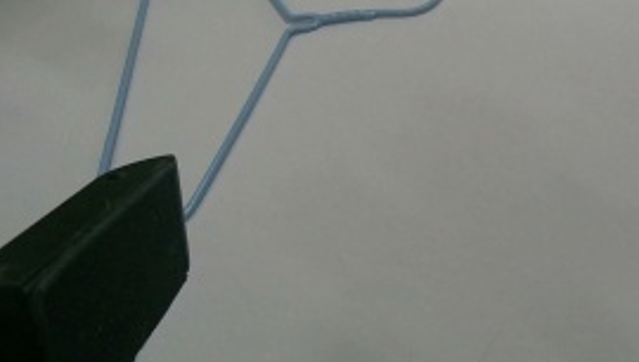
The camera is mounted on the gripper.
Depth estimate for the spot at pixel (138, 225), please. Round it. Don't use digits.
Eight centimetres

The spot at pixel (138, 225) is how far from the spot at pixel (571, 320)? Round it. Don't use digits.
Eighteen centimetres

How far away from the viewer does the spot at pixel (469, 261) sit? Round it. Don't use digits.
Twenty-two centimetres

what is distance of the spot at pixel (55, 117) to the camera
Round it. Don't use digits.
Thirty-one centimetres

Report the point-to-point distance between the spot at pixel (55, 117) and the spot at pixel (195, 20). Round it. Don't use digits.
Ten centimetres

